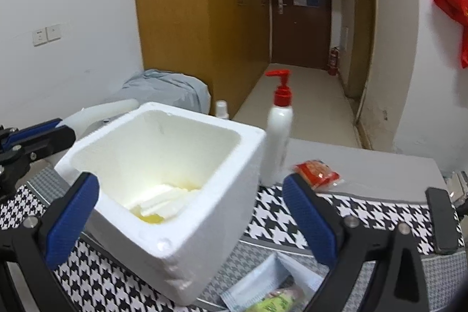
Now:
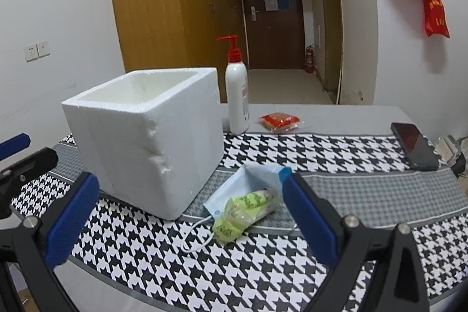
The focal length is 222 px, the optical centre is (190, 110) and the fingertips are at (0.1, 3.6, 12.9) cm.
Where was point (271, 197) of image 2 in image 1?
[298, 298]
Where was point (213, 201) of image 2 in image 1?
[233, 296]
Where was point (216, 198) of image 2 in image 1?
[237, 292]
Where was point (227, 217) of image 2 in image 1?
out of view
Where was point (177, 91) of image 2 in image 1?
[212, 201]
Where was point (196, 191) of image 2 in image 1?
[215, 273]
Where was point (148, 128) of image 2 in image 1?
[168, 266]
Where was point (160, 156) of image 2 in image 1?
[180, 279]
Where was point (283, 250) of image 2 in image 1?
out of view
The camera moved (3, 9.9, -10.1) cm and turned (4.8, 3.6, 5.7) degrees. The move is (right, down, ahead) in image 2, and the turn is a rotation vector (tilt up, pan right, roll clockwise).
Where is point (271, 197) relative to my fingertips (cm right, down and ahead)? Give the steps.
In image 1: (298, 298)
Lens distortion: too large to triangulate
Depth by eye ~ 24.7 cm
Right of the camera ~ 10.1 cm
Down from the camera ~ 10.7 cm
Offset = (right, down, depth) - fingertips = (10.1, 10.7, 24.7) - (0.1, 3.6, 12.9) = (10.0, 7.1, 11.8) cm
Between the fingers? no
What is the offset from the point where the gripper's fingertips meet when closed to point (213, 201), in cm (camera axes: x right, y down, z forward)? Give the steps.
In image 1: (233, 296)
Lens distortion: too large to triangulate
Depth by eye ~ 26.6 cm
Right of the camera ~ 2.9 cm
Down from the camera ~ 11.7 cm
Offset = (right, down, depth) - fingertips = (2.9, 11.7, 26.6) - (0.1, 3.6, 12.9) = (2.8, 8.1, 13.7) cm
Between the fingers? no
